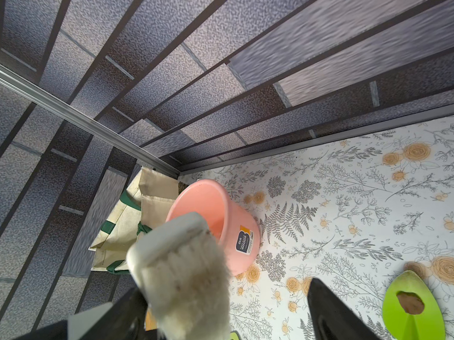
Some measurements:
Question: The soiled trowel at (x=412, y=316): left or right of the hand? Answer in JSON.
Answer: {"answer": "right"}

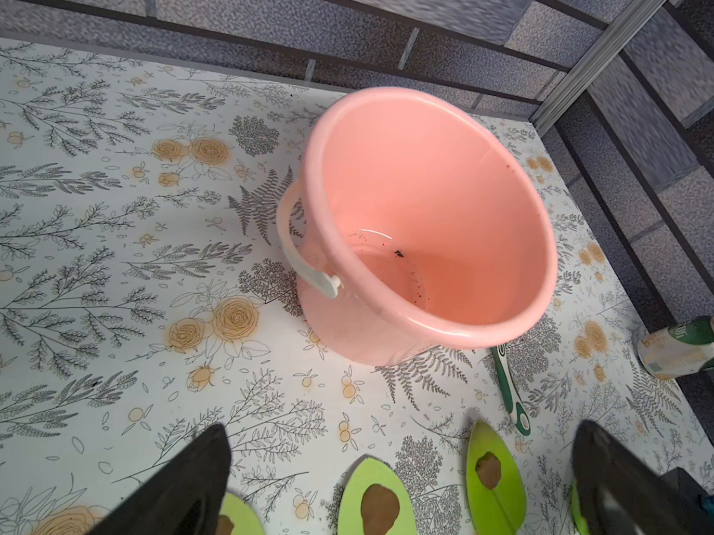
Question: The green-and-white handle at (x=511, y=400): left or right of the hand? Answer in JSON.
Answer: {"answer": "right"}

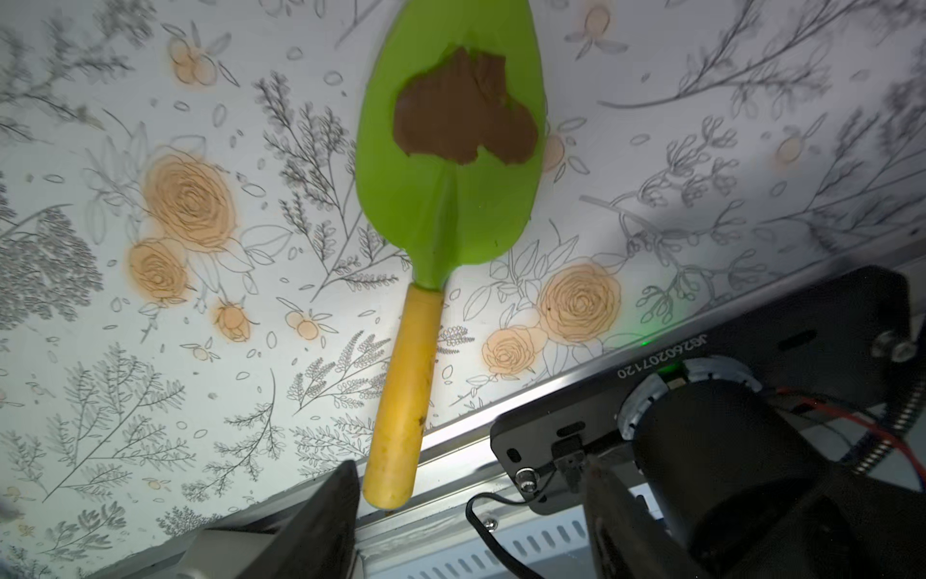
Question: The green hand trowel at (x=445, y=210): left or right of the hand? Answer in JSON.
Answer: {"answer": "left"}

